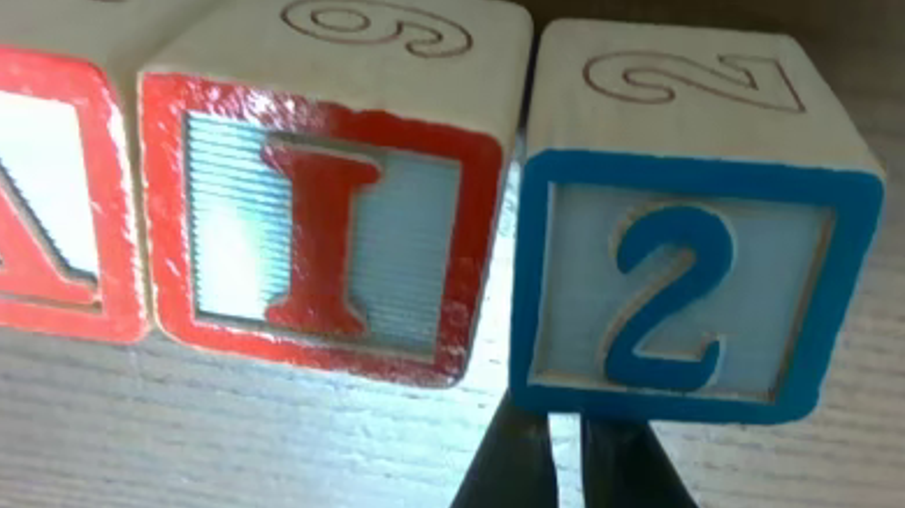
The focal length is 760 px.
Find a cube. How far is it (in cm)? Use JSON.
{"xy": [332, 96], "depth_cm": 5.8}
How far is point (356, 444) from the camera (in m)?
0.121
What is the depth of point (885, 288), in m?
0.101
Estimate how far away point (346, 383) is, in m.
0.115
